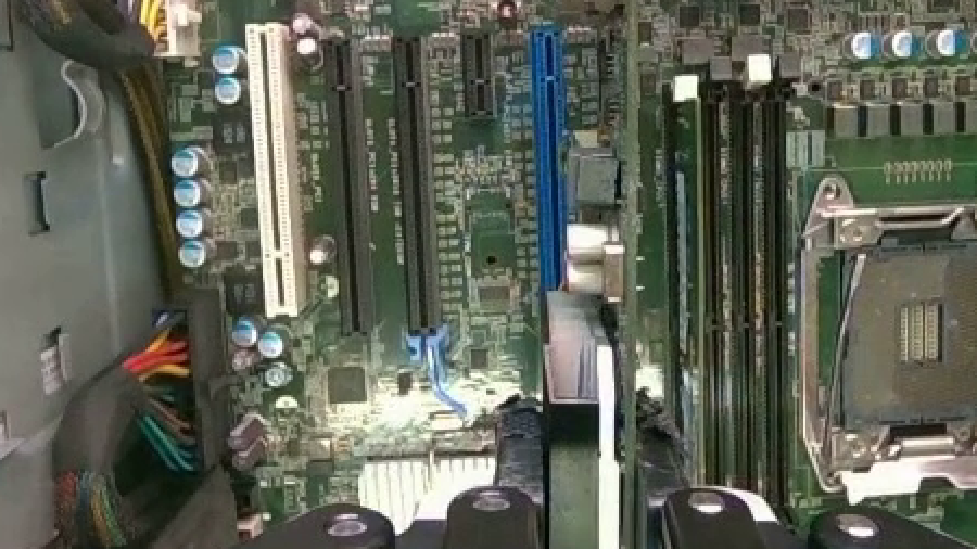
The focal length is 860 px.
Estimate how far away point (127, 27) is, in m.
0.21
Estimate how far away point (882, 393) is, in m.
0.27
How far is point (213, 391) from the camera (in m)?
0.25
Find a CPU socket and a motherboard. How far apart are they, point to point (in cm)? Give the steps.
CPU socket: pixel (919, 343), depth ≈ 27.2 cm
Motherboard: pixel (867, 100), depth ≈ 26.4 cm
Offset in the image plane ≈ 8.0 cm
Depth offset = 27.2 - 26.4 = 0.8 cm
Distance = √(offset in the image plane² + depth offset²) = √(8.0² + 0.8²) = 8.0 cm
